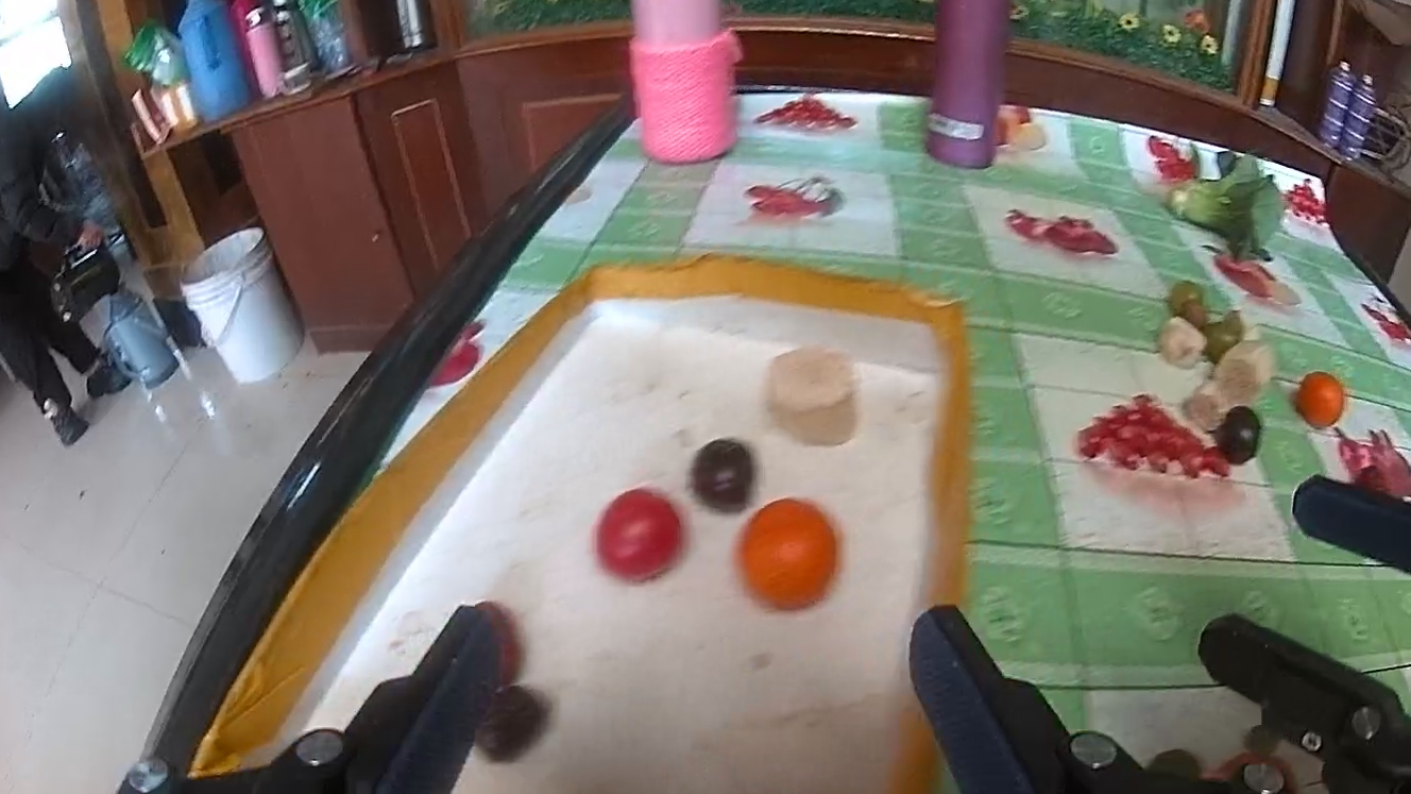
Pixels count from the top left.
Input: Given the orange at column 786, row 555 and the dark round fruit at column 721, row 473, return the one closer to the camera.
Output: the orange
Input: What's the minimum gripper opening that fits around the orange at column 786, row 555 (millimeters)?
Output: roughly 32mm
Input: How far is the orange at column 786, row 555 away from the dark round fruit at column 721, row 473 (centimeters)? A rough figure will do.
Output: roughly 5cm
